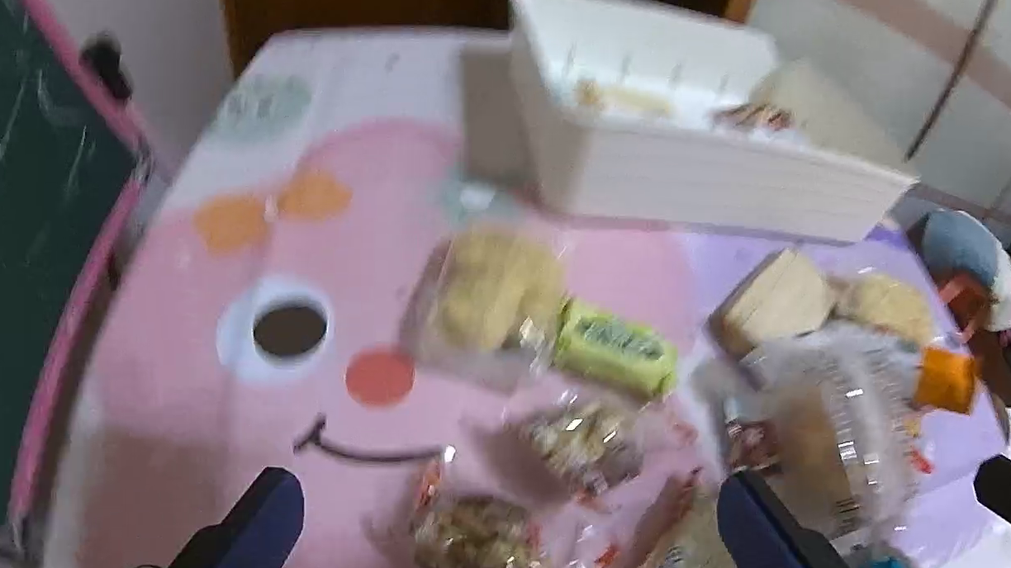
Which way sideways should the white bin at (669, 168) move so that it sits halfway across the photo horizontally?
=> Left
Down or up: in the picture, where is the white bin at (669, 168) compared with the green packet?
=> Up
